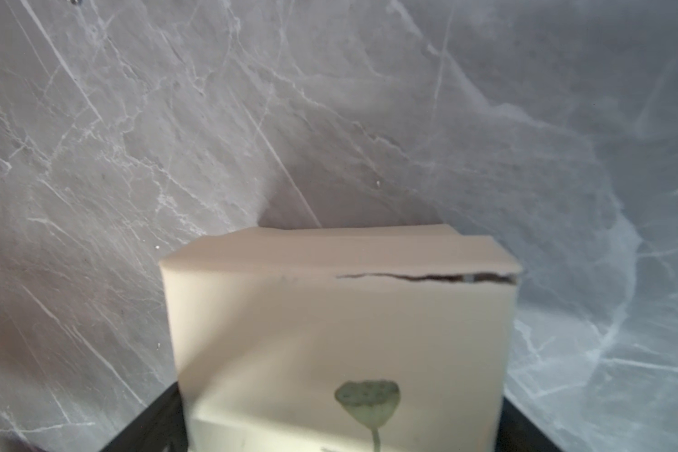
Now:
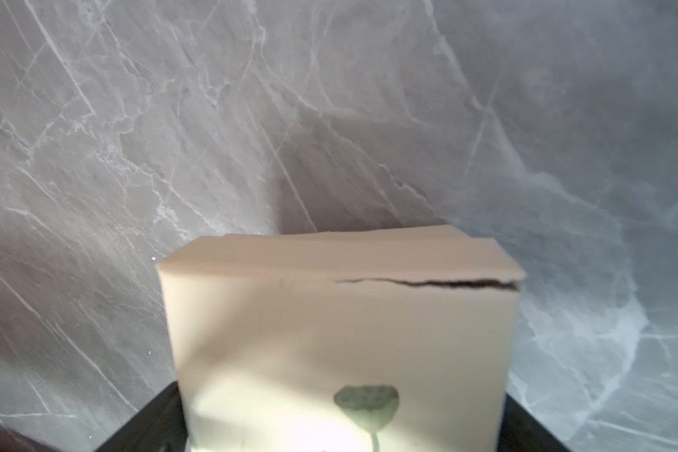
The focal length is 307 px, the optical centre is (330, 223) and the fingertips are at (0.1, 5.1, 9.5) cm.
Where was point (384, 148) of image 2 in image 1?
[354, 106]
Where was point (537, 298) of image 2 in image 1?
[523, 231]
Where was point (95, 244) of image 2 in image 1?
[106, 241]
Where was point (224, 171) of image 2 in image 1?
[215, 152]
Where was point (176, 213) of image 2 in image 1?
[175, 199]
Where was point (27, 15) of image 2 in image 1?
[45, 44]
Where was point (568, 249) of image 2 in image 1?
[545, 175]
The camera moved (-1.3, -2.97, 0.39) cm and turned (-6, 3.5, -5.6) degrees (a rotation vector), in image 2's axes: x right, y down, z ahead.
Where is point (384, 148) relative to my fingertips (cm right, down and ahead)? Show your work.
Match in image 1: (354, 106)
Lens distortion: small
Corrected for the turn = (354, 106) rotated by (6, -3.5, 5.6) degrees = (349, 70)
Disparity in y = 70 − 148 = -78 px
Pixels from centre = 70 − 223 = -153 px
Depth = (focal length × move down − pixels from centre × move ahead) / disparity = (307 × (-2.97) − (-153) × 0.39) / (-78) = (-911.79 − (-59.67)) / (-78) = -852.12 / (-78) = 10.9 cm
Right of the camera ≈ 1.9 cm
Down from the camera ≈ -2.5 cm
Offset = (right, down, depth) − fingertips = (1.9, -2.5, 10.9) − (0.1, 5.1, 9.5) = (1.8, -7.6, 1.4) cm
Would the fingertips close on that exact spot? no
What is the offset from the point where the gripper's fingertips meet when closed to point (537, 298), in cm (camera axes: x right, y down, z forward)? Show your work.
Match in image 1: (523, 231)
Lens distortion: small
Corrected for the turn = (523, 231) rotated by (6, -3.5, 5.6) degrees = (498, 216)
Disparity in y = 216 − 298 = -82 px
Pixels from centre = 216 − 223 = -7 px
Depth = (focal length × move down − pixels from centre × move ahead) / disparity = (307 × (-2.97) − (-7) × 0.39) / (-82) = (-911.79 − (-2.73)) / (-82) = -909.06 / (-82) = 11.1 cm
Right of the camera ≈ 7.5 cm
Down from the camera ≈ 2.5 cm
Offset = (right, down, depth) − fingertips = (7.5, 2.5, 11.1) − (0.1, 5.1, 9.5) = (7.4, -2.6, 1.6) cm
Would the fingertips close on that exact spot? no
